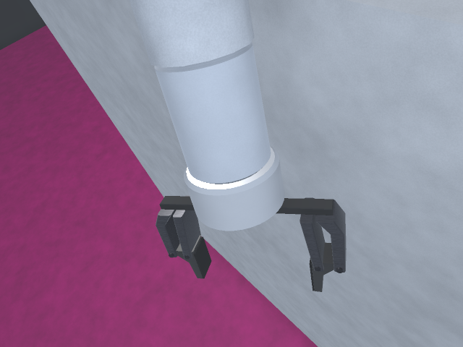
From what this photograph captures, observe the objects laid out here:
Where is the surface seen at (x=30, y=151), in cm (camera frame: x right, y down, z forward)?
(-108.9, -12.0, 185.7)

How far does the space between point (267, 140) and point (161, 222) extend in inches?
4.43

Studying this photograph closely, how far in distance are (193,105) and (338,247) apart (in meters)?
0.136

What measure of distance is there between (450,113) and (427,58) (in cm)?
3.2

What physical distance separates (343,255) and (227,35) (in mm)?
163

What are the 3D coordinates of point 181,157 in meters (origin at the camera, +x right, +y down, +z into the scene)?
(-0.097, -0.031, 0.673)

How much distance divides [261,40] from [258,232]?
421mm

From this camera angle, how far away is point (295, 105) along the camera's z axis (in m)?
0.268

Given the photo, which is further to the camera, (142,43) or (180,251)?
(142,43)

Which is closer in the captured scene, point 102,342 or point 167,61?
point 167,61

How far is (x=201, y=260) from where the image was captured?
0.297 metres

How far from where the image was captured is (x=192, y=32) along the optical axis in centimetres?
15.8

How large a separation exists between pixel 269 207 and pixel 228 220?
0.028 m

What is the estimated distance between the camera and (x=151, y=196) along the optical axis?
1.459 metres

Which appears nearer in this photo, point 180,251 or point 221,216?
point 221,216

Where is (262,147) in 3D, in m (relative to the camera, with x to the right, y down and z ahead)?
(0.019, -0.016, 0.207)

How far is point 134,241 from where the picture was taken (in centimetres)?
134.0

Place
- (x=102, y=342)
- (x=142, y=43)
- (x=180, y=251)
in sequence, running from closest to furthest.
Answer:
(x=180, y=251) < (x=142, y=43) < (x=102, y=342)

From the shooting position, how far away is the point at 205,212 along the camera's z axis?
222mm

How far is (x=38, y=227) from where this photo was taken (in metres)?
1.501

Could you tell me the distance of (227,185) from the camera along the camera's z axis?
20.9 centimetres

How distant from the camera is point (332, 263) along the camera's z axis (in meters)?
0.246

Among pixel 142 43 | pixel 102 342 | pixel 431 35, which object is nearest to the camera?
pixel 431 35
